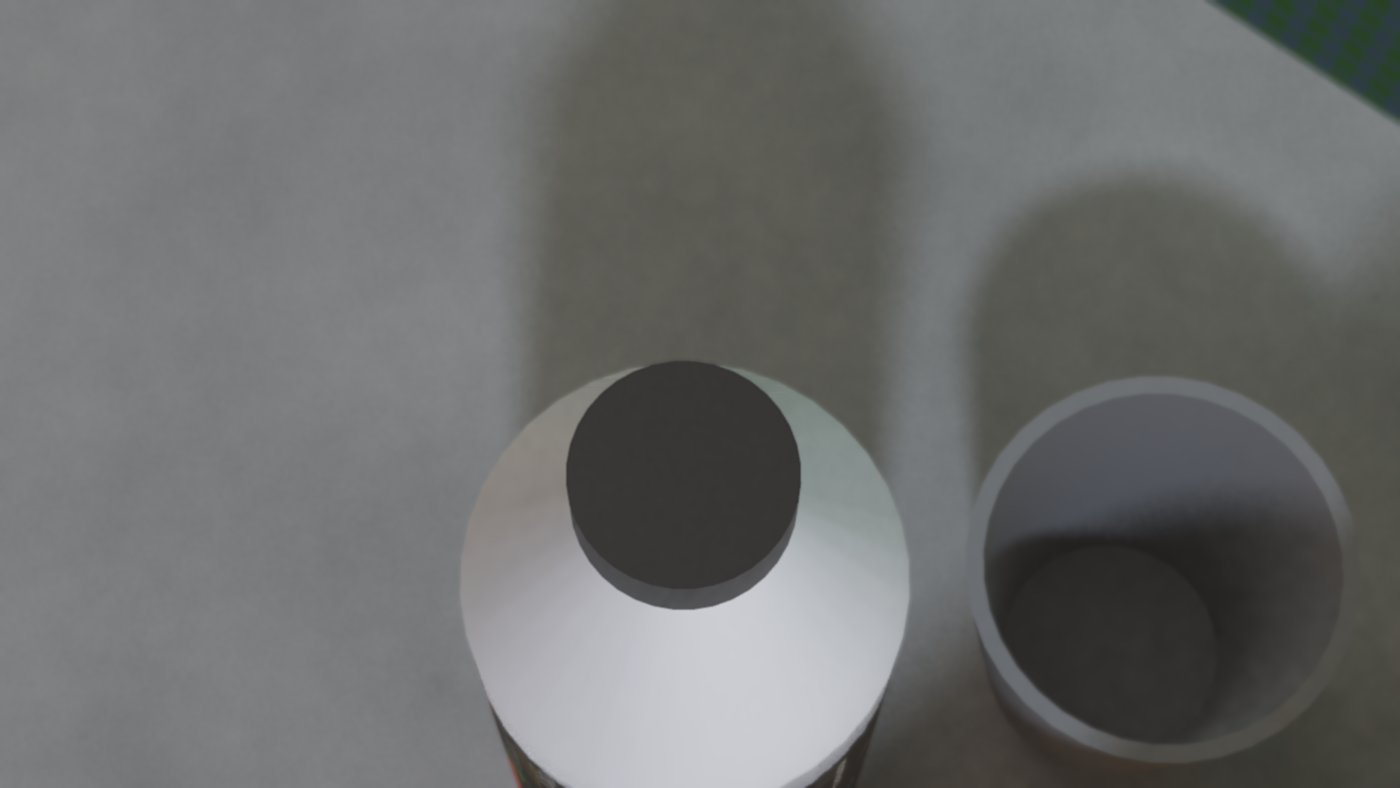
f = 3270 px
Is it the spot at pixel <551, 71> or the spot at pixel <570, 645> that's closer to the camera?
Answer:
the spot at pixel <570, 645>
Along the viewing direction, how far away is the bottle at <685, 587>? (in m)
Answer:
0.412 m
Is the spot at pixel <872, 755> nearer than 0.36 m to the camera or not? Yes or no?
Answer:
no
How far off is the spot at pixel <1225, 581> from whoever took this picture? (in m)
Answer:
0.604 m
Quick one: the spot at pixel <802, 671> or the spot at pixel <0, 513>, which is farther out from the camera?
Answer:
the spot at pixel <0, 513>
